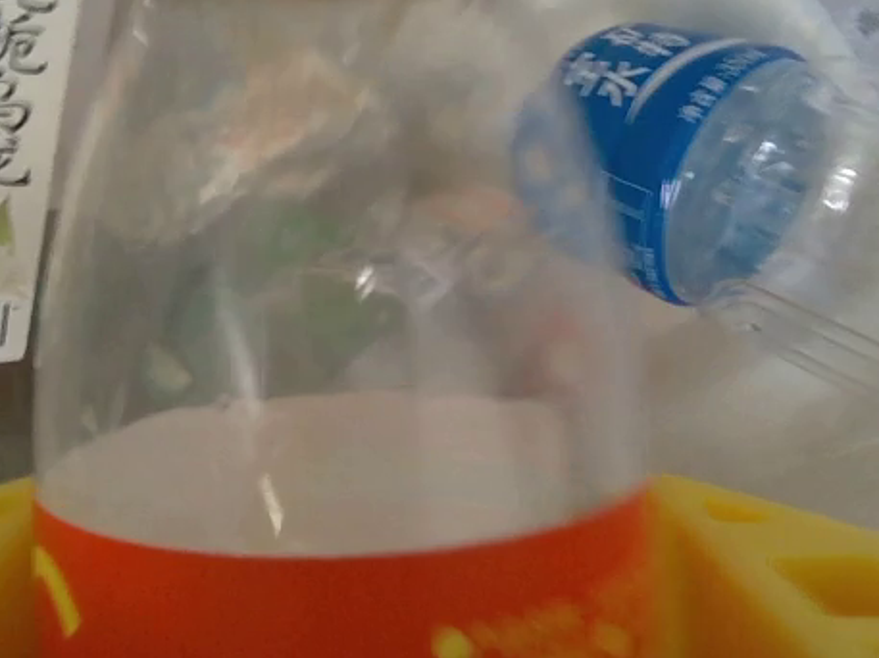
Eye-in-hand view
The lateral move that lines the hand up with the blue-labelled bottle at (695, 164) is 7.1 cm to the right.
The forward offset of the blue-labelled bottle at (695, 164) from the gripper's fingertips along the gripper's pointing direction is 8.2 cm.
